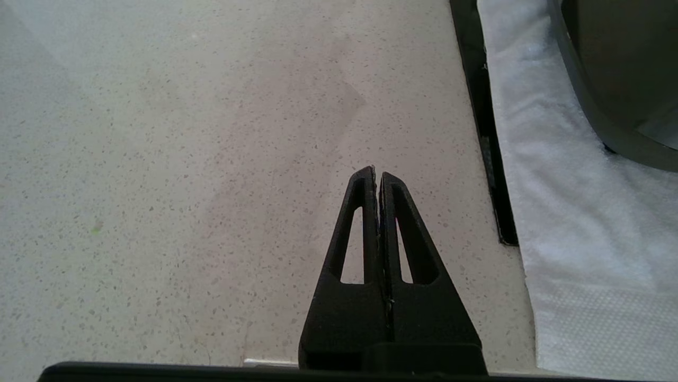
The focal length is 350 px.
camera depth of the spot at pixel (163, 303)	27.4cm
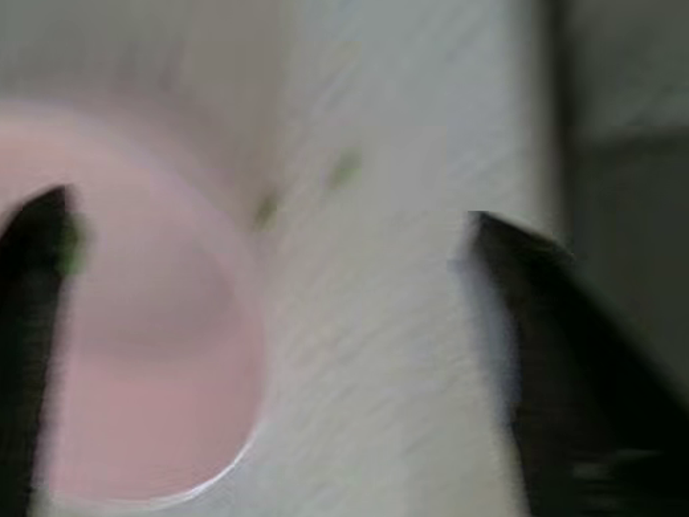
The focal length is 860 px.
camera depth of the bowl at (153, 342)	26.4cm
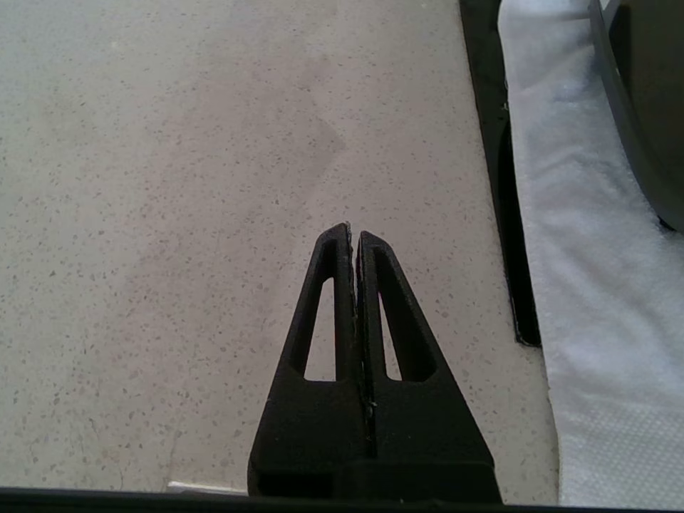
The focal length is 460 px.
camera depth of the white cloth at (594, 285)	33.0cm
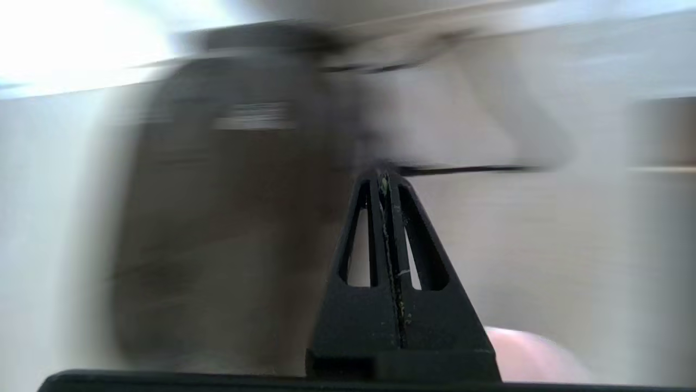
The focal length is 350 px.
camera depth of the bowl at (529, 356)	35.1cm
